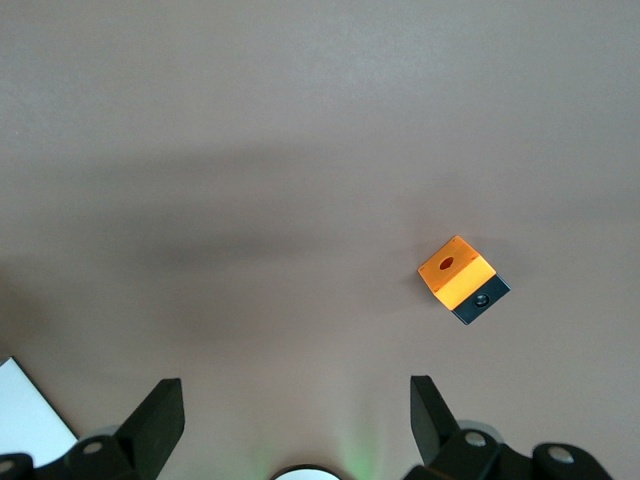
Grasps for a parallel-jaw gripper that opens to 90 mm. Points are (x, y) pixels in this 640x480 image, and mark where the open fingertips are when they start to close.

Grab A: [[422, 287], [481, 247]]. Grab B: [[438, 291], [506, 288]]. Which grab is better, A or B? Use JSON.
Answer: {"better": "A", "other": "finger_hits_object"}

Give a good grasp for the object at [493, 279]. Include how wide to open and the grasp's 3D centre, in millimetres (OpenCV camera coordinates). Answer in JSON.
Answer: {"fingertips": [[438, 303], [489, 258]], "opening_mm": 84, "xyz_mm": [178, 50, 487]}

